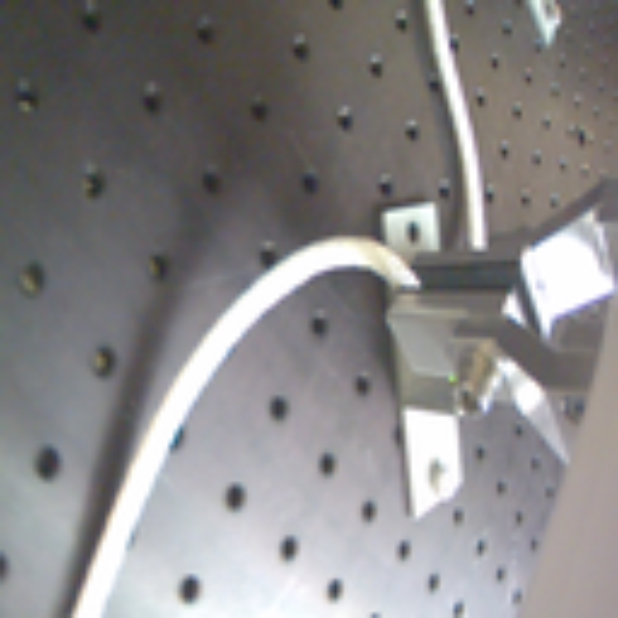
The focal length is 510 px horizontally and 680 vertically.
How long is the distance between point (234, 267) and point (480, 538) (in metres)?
0.148

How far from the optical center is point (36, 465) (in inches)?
4.29

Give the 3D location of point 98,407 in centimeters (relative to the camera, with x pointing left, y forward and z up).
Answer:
(5.1, 11.9, -1.9)

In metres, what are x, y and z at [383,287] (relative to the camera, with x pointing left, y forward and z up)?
(-0.028, 0.177, 0.005)

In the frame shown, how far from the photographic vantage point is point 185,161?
0.134m

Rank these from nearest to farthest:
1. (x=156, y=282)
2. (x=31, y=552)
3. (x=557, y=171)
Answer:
(x=31, y=552), (x=156, y=282), (x=557, y=171)

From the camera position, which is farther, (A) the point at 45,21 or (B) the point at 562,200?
(B) the point at 562,200

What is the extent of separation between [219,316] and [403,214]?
0.077 meters

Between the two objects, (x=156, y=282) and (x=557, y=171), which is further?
(x=557, y=171)

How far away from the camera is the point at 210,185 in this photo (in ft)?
0.468

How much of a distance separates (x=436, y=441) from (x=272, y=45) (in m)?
0.124

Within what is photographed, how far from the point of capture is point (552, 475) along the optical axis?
0.252 meters

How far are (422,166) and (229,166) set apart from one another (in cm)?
8.4

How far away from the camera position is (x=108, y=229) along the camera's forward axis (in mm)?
121

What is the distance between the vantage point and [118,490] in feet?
0.395

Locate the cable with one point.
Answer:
(210, 345)

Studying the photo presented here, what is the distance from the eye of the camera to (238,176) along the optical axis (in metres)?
0.144

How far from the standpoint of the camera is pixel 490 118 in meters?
0.222
